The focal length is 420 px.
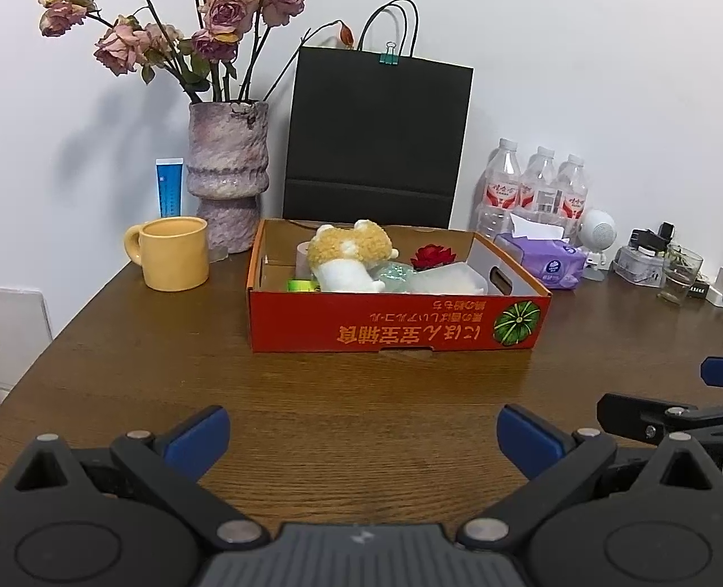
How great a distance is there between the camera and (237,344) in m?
0.43

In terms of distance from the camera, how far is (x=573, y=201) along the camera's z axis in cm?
70.6

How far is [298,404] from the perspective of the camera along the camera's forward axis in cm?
35.7

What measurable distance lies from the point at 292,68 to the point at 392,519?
66.7 centimetres

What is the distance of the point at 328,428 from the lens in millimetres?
334

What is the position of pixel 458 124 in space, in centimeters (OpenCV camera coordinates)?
(14.2, -25.0, 57.7)

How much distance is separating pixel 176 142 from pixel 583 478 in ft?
2.56

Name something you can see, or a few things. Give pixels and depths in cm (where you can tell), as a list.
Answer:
- wooden table [340, 405]: 36.2 cm
- tissue pack [551, 259]: 63.3 cm
- black paper bag [376, 135]: 58.2 cm
- clear plastic tub [450, 278]
- yellow-and-white plush toy [348, 256]: 47.2 cm
- yellow mug [173, 253]: 49.9 cm

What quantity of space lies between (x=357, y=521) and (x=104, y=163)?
30.11 inches

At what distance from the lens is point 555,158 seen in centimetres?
72.5

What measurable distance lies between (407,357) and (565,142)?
570 mm

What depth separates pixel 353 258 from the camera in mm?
475

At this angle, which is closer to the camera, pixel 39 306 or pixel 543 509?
pixel 543 509

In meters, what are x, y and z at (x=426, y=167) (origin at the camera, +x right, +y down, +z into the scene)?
(0.097, -0.188, 0.604)

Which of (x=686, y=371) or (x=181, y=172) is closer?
(x=686, y=371)

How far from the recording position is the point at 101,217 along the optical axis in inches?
28.41

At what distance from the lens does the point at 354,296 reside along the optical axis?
0.40 m

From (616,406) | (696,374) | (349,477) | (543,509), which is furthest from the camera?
(696,374)
